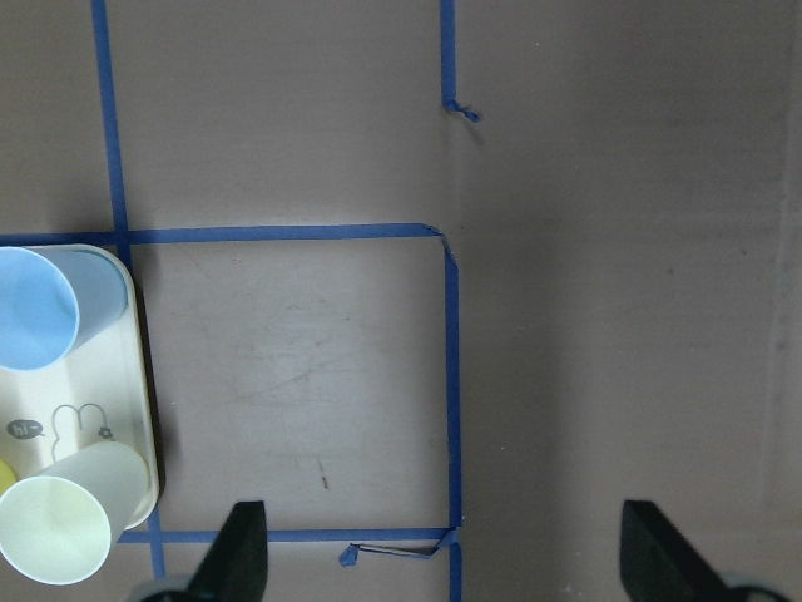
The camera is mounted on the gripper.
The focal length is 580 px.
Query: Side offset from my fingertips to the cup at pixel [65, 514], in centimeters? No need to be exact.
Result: It comes to 27 centimeters left.
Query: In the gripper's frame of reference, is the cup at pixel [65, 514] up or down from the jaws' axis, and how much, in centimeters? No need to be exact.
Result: The gripper should go 13 centimeters down.
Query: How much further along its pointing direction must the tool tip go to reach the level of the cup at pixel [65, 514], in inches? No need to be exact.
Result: Roughly 10 inches ahead of the tips.
